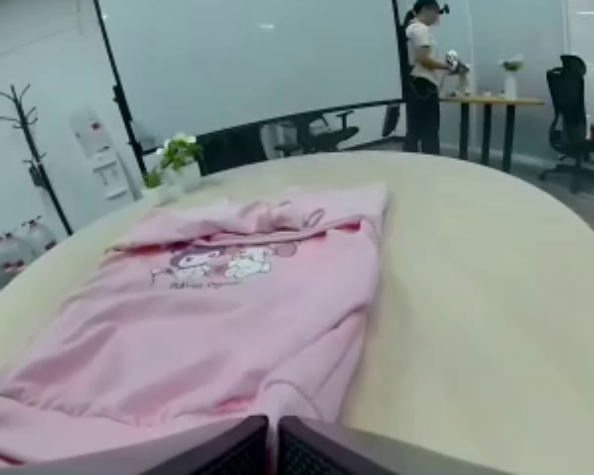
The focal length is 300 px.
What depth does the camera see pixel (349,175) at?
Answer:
Its depth is about 63.4 cm.
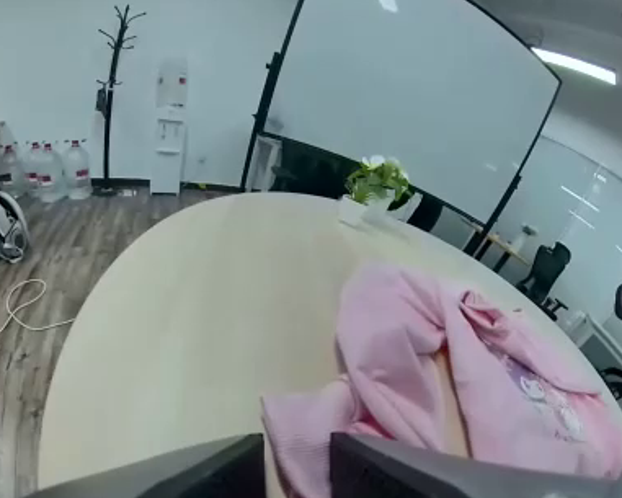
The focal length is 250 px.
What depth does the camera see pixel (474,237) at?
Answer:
Its depth is about 258.0 cm.
